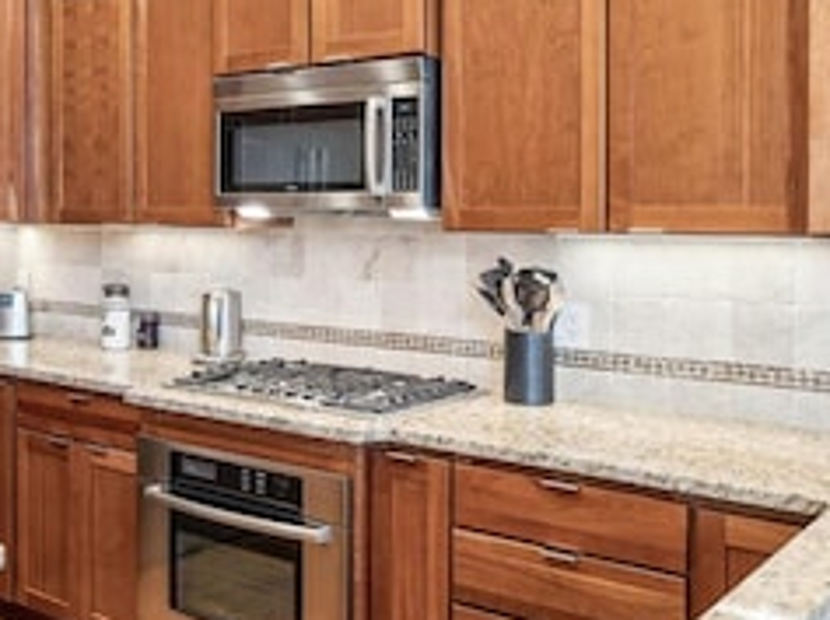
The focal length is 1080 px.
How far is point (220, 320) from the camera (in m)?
3.85
